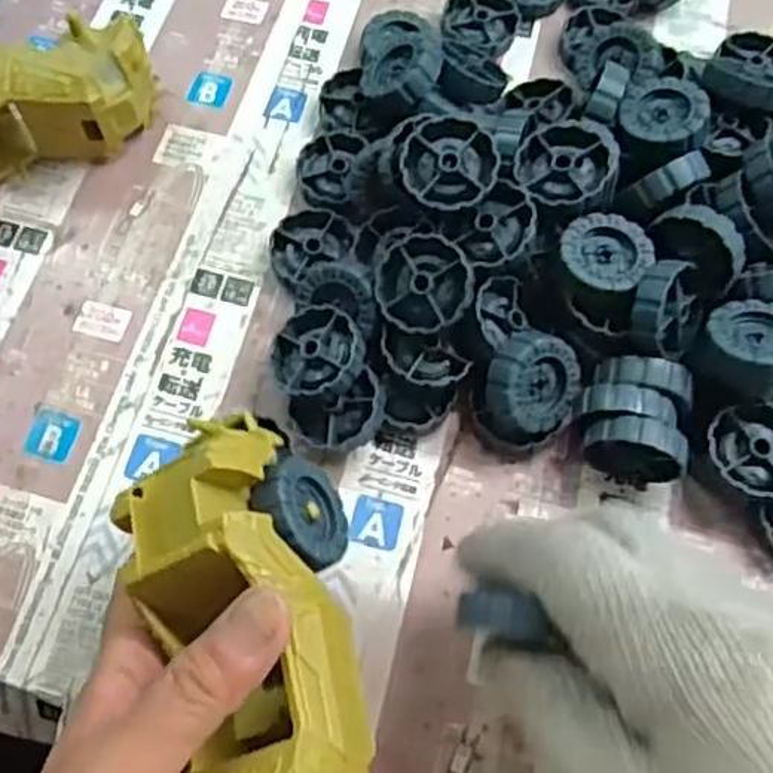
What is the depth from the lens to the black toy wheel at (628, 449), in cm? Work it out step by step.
Edge pixels: (581, 443), (688, 456)
True size across the view ≈ 4.3 cm
Apparent size = √((688 - 581)² + (456 - 443)²) = 108 px
Focal length ≈ 880 px
Depth = focal length · true size / apparent size = 880 · 4.3 / 108 = 35.0 cm
